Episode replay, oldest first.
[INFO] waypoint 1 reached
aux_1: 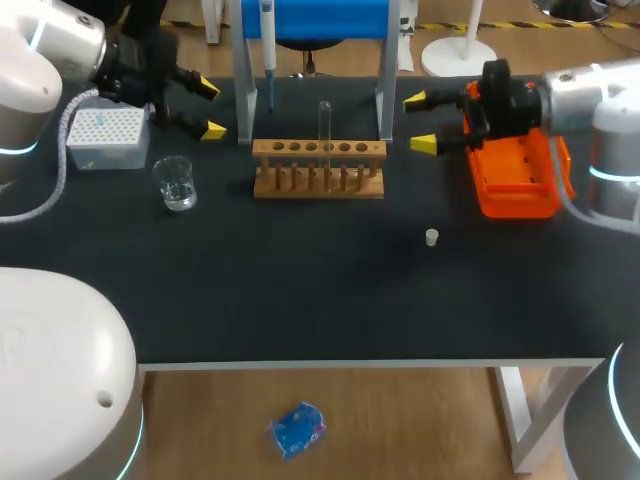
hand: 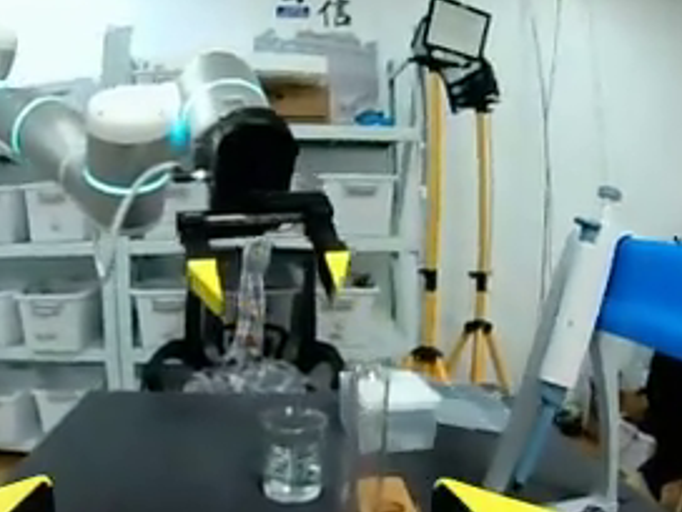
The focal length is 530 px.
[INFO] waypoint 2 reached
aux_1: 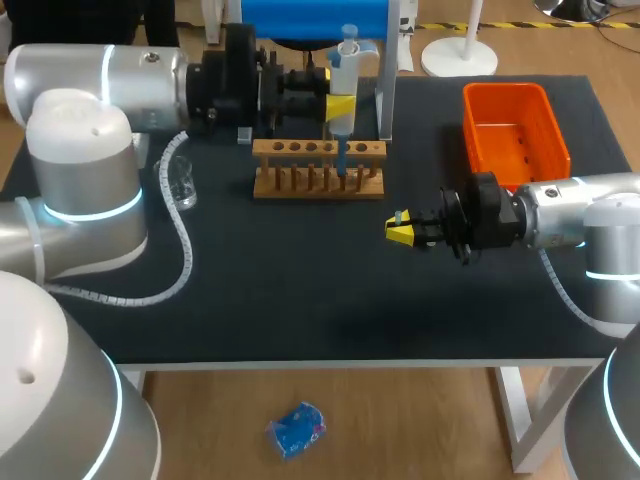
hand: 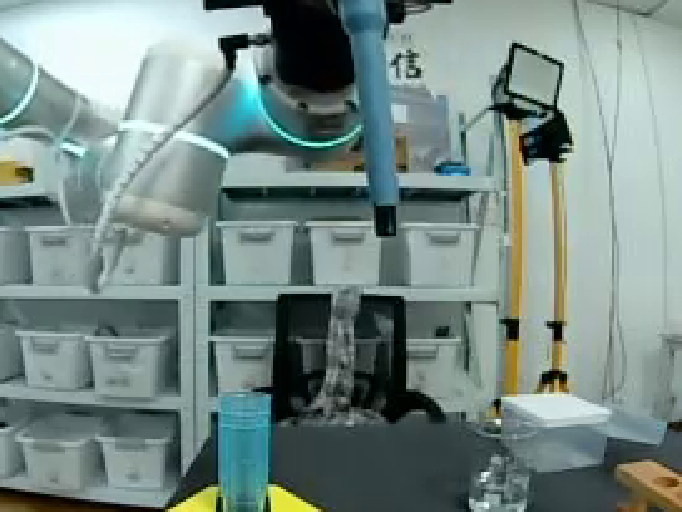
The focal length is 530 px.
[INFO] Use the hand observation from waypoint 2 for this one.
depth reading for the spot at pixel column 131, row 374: 1.78 metres
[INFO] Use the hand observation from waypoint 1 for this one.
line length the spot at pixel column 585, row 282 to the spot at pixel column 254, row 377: 1.43 metres
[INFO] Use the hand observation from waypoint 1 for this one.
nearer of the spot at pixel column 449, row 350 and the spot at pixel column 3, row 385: The spot at pixel column 3, row 385
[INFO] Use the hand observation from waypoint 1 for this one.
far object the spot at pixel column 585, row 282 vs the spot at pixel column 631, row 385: The spot at pixel column 631, row 385
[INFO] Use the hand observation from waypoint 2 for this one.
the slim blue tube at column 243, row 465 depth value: 0.10 metres
